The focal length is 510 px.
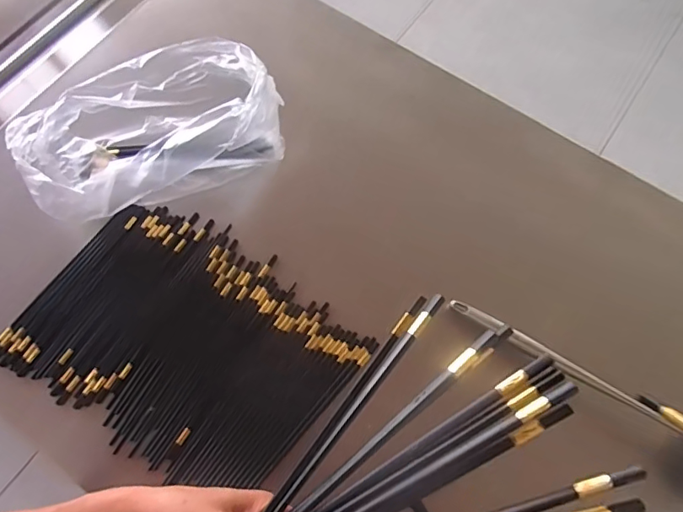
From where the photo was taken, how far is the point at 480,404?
34.5 cm

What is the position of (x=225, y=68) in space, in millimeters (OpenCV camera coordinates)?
(-165, -263, 701)

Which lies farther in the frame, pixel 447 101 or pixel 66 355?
pixel 447 101

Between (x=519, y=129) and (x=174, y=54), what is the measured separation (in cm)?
53.5

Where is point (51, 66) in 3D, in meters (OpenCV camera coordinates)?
(-0.501, -0.329, 0.818)

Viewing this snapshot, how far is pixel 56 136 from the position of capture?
0.660 metres

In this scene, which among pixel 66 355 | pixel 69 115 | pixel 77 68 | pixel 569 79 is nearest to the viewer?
pixel 66 355

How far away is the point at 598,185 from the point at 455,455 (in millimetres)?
633

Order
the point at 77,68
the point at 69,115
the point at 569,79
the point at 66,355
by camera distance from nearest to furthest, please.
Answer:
the point at 66,355, the point at 69,115, the point at 77,68, the point at 569,79

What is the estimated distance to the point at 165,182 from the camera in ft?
2.091

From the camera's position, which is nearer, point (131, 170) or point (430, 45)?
point (131, 170)

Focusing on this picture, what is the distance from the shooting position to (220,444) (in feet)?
1.936

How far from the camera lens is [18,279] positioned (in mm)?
794

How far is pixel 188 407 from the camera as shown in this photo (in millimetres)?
598

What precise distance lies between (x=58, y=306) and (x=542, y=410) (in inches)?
21.88

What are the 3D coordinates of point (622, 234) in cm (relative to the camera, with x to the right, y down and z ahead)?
(41.3, -3.3, 83.4)

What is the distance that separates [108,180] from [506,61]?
162.2 cm

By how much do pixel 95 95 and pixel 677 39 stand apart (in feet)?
7.124

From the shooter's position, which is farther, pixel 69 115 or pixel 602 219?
pixel 602 219

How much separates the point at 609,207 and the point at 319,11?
0.561 metres

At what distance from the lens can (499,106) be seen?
845 millimetres

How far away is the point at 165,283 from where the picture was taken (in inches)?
25.34

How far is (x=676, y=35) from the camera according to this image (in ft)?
6.829
